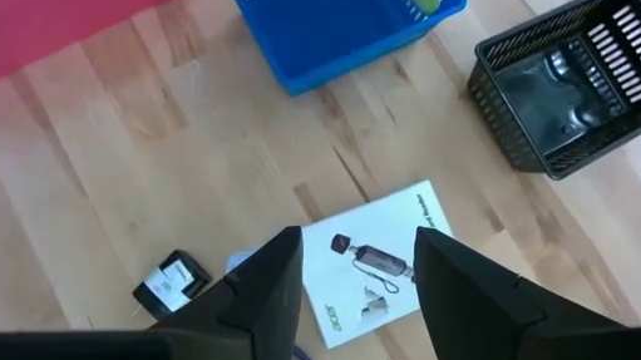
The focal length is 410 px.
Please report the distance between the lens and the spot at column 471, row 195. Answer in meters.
0.326m.

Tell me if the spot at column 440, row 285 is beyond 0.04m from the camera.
Yes.

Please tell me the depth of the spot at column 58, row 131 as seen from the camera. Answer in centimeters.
30.1cm.

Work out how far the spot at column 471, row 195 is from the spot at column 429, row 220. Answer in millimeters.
51mm.

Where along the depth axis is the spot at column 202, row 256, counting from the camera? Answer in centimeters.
29.5cm.

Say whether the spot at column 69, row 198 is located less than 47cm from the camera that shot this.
Yes.

